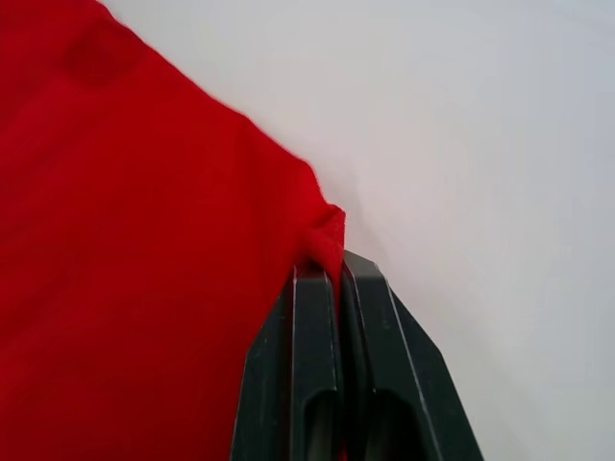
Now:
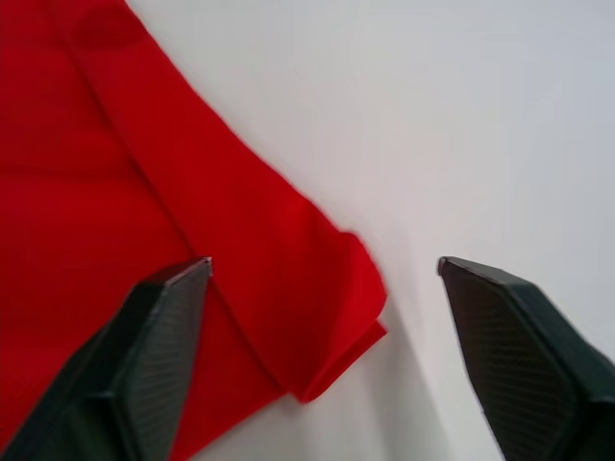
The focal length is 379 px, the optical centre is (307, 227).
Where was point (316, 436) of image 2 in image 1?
out of view
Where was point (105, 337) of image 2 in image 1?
on the gripper
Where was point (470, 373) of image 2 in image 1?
on the gripper
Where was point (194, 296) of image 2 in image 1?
on the gripper
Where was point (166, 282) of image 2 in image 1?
on the gripper
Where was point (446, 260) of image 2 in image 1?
on the gripper
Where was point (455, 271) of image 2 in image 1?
on the gripper
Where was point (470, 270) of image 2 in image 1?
on the gripper
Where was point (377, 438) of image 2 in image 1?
out of view
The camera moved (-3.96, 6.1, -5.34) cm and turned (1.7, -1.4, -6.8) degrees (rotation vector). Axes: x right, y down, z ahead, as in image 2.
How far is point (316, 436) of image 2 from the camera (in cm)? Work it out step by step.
In image 1: out of view, so can't triangulate
Depth by eye ~ 10.0 cm
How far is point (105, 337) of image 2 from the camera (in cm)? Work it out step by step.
In image 1: it moves with the camera, so can't triangulate
Depth by eye ~ 6.1 cm
